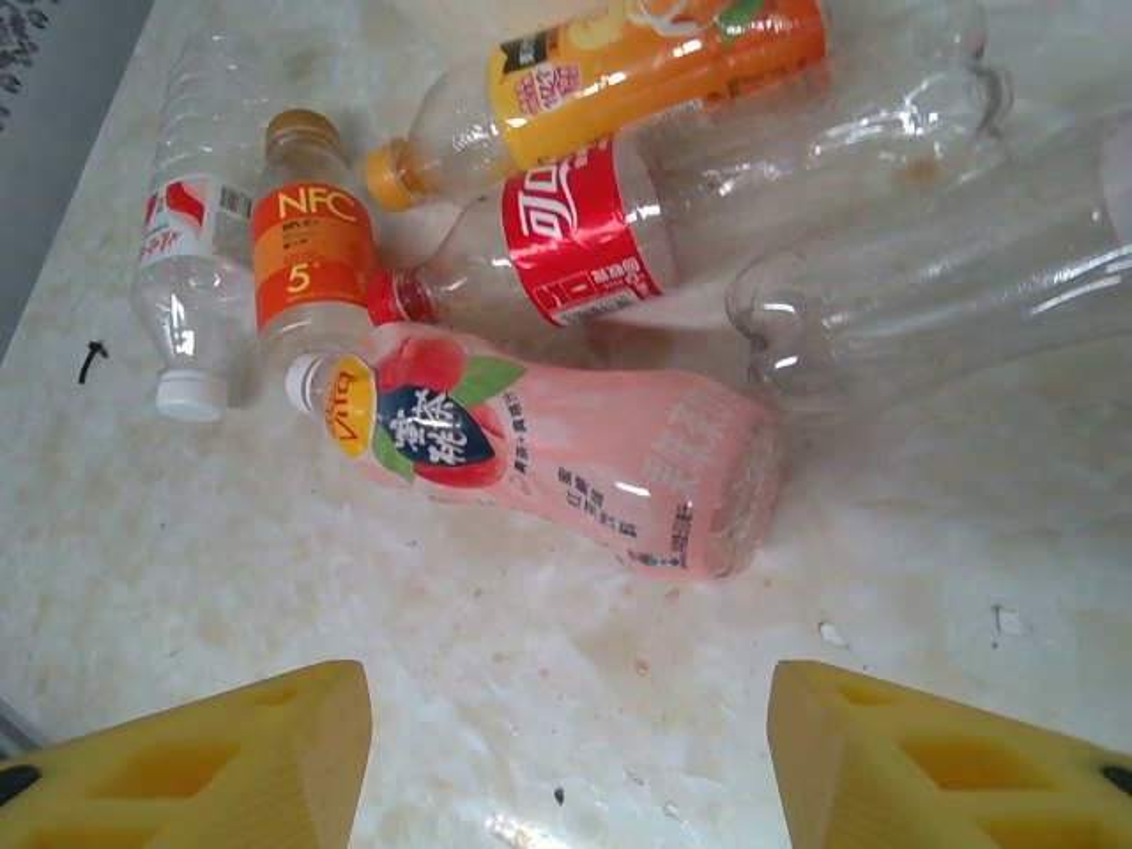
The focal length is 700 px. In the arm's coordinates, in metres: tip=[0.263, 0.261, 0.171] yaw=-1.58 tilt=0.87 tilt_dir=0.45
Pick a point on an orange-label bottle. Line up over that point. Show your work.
Orange-label bottle: at (315, 255)
Spot straight below the gripper: (794, 667)
Gap right in the image ≈ -0.177 m
Gap up in the image ≈ 0.173 m
Image right, in the arm's axes = (cos(yaw), sin(yaw)) = (cos(-1.58), sin(-1.58)) = (-0.009, -1.000)
Image up, in the arm's axes = (-sin(yaw), cos(yaw)) = (1.000, -0.009)
Move = gap right × image right + gap up × image up = -0.177 × (-0.009, -1.000) + 0.173 × (1.000, -0.009) = (0.175, 0.175) m
Goal = tip + move = (0.263, 0.261) + (0.175, 0.175) = (0.438, 0.436) m
Length of the move = √(0.175² + 0.175²) = 0.247 m
Lined up already (within 0.02 m)? 0.247 ≥ 0.02, so no
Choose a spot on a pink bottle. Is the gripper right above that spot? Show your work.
Pink bottle: at (655, 464)
Spot straight below the gripper: (794, 667)
Gap right in the image ≈ -0.021 m
Gap up in the image ≈ 0.056 m
Image right, in the arm's axes = (cos(yaw), sin(yaw)) = (cos(-1.58), sin(-1.58)) = (-0.009, -1.000)
Image up, in the arm's axes = (-sin(yaw), cos(yaw)) = (1.000, -0.009)
Move = gap right × image right + gap up × image up = -0.021 × (-0.009, -1.000) + 0.056 × (1.000, -0.009) = (0.056, 0.020) m
Goal = tip + move = (0.263, 0.261) + (0.056, 0.020) = (0.319, 0.281) m
Length of the move = √(0.056² + 0.020²) = 0.059 m
Lined up (within 0.02 m)? 0.059 ≥ 0.02, so no
